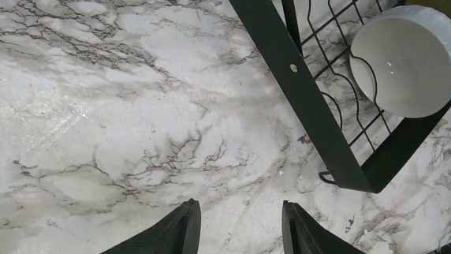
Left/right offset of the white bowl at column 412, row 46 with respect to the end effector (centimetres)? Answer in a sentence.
To be in line with the white bowl, the fingertips should slide 15.7 centimeters to the right.
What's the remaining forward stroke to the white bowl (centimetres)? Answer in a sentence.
The axial distance from the jaws to the white bowl is 19.7 centimeters.
